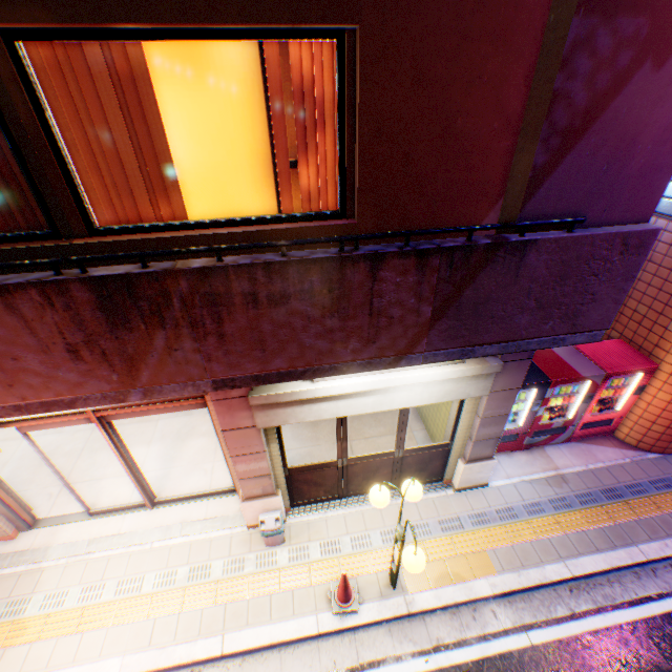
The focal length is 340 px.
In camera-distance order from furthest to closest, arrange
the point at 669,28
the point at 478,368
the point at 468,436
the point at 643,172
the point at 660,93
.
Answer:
1. the point at 468,436
2. the point at 478,368
3. the point at 643,172
4. the point at 660,93
5. the point at 669,28

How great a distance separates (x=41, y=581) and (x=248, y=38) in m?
8.19

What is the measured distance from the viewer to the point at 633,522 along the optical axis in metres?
6.07

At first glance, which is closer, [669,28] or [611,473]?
[669,28]

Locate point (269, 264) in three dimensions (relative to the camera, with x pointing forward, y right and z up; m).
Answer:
(2.49, -0.49, 0.53)

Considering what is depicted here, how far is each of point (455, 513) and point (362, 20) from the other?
7183mm

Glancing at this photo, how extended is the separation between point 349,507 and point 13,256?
6.17 meters

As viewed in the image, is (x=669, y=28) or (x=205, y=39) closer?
(x=669, y=28)

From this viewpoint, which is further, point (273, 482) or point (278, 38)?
point (273, 482)

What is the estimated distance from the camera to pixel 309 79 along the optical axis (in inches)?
129

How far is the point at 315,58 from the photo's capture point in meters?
3.17

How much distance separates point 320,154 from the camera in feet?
11.9

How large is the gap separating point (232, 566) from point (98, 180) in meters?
5.94

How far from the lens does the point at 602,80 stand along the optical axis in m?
2.28

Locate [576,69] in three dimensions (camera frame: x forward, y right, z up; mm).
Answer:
(2225, 1595, 1762)

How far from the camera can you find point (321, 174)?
3750 mm

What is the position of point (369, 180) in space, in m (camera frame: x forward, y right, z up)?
(3.54, 0.35, 1.64)

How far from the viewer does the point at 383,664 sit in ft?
15.7

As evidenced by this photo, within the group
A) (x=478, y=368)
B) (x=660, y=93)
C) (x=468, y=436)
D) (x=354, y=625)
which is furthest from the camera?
(x=468, y=436)

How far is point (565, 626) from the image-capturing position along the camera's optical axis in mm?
5070

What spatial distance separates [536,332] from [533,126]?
1.82 metres

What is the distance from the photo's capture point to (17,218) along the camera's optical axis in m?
3.53

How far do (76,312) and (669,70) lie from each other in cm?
452
